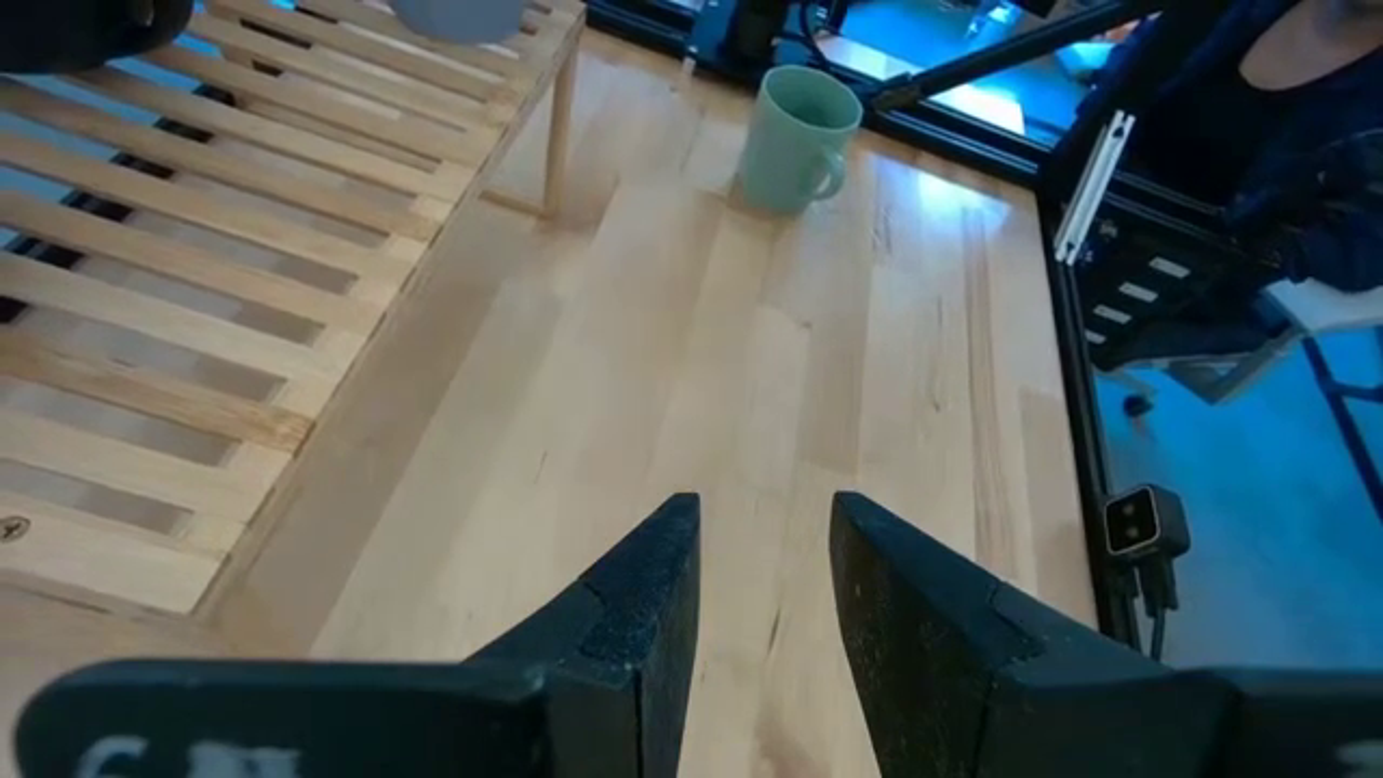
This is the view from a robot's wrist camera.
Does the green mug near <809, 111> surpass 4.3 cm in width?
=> yep
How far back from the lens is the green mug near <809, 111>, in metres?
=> 0.621 m
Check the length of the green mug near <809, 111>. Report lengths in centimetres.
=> 12.2 cm
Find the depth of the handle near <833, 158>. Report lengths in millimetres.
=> 587 mm
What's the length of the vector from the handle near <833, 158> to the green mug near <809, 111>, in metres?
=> 0.066 m
